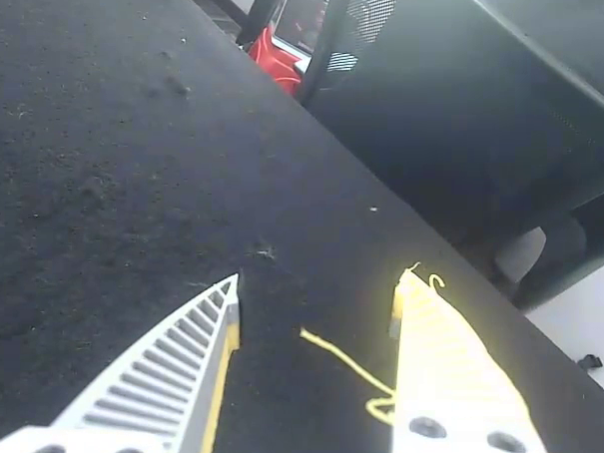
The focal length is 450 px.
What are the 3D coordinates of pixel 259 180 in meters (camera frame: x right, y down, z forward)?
(-0.035, -0.038, 0.365)

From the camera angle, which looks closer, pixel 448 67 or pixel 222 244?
pixel 222 244

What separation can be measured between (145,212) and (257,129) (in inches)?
6.51

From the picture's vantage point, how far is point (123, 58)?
383 millimetres

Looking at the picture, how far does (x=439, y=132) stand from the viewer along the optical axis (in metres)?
0.623

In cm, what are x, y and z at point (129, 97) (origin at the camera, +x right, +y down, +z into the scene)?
(-13.5, -10.1, 35.2)

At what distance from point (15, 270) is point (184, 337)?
0.526ft

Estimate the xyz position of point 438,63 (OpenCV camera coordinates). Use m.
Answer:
(0.174, -0.208, 0.578)

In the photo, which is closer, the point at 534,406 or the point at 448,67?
the point at 534,406

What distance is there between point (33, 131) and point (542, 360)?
434 mm

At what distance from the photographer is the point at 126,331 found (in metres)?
0.226

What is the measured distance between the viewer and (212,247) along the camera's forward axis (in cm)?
29.1

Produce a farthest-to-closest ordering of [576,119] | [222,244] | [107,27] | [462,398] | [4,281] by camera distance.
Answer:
[576,119] > [107,27] > [222,244] > [4,281] > [462,398]

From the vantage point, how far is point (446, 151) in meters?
0.632

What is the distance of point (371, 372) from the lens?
29.3 centimetres

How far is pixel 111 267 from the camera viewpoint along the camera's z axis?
0.804 ft

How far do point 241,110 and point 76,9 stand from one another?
167 millimetres

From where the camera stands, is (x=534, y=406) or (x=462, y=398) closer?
(x=462, y=398)

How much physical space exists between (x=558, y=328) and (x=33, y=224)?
1864mm

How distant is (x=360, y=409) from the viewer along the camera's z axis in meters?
0.270

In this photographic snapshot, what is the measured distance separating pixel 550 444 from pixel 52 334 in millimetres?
341

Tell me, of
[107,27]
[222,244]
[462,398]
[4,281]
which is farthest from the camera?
[107,27]

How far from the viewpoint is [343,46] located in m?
0.665
